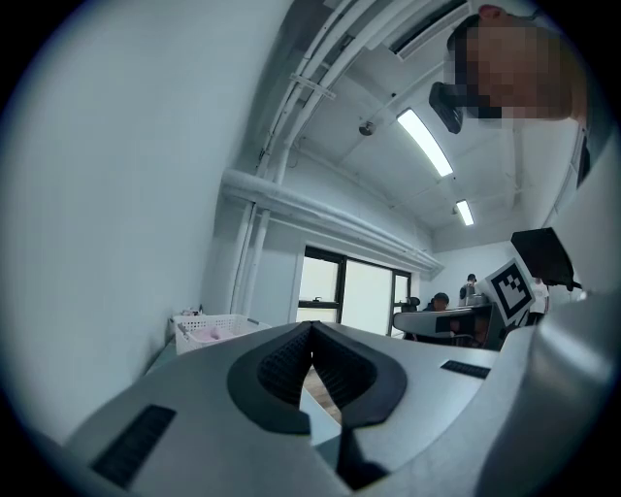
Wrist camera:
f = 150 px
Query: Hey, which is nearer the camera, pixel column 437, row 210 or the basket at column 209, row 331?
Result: basket at column 209, row 331
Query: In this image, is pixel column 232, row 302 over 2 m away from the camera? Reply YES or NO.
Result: NO
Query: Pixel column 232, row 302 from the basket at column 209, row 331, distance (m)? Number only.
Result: 0.87
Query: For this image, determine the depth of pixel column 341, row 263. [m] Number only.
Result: 2.67
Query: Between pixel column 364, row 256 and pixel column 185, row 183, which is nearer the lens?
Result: pixel column 185, row 183
